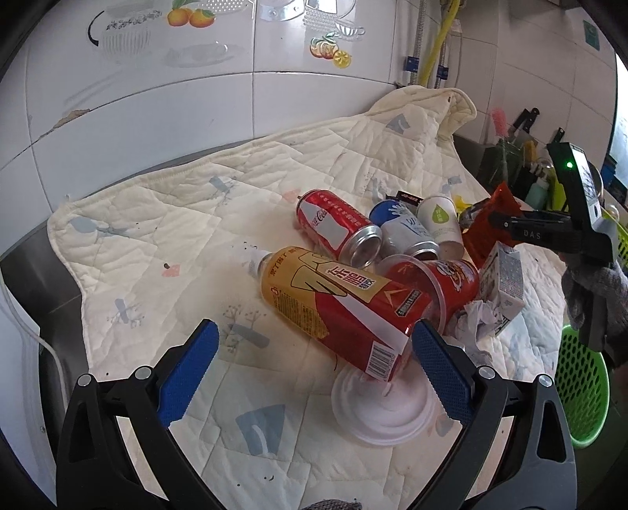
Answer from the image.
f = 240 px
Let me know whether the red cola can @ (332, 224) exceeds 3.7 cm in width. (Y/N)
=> Y
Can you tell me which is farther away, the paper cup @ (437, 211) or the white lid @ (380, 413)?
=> The paper cup
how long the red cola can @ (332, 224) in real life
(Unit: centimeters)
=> About 12.0 cm
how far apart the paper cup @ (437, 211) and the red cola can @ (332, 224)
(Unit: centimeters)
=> About 15.3 cm
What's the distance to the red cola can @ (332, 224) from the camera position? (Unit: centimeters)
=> About 27.0 cm
